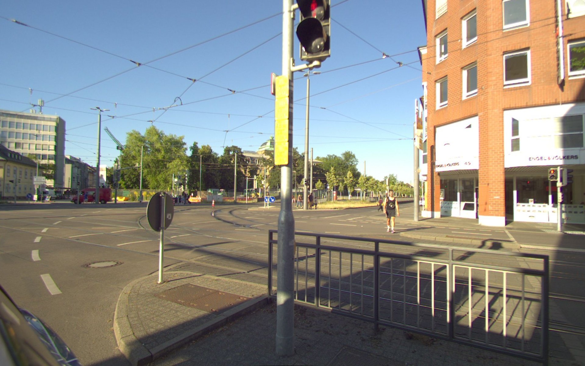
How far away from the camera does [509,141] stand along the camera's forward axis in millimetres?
17393

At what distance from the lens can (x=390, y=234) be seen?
481 inches

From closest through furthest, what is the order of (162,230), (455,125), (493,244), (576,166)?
(493,244) < (162,230) < (576,166) < (455,125)

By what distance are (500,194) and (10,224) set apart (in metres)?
25.5

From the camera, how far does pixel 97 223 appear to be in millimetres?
15361

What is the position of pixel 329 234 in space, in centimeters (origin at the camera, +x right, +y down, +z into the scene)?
(160, 197, 1178)

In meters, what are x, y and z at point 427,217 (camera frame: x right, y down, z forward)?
(10.28, 2.54, 22.47)

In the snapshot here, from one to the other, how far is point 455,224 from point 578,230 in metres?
5.54

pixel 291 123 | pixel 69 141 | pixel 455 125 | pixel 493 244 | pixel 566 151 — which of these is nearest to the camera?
pixel 291 123

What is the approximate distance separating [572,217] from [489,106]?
27.8ft

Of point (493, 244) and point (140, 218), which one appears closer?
point (493, 244)

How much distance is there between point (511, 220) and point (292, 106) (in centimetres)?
2287

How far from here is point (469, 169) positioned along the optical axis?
18786 mm

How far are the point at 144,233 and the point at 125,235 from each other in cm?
67

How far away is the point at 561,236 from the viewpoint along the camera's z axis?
13778 mm

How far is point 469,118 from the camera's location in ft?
63.3

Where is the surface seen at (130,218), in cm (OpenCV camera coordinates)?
(-952, 215, 1841)

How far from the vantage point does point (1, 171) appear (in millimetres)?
68585

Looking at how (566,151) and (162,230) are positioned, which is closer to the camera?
(162,230)

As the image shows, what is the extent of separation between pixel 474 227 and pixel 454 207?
25.1ft

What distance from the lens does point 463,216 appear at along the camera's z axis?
22811 mm

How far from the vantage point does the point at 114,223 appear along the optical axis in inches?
592

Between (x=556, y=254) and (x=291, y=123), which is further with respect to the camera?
(x=556, y=254)
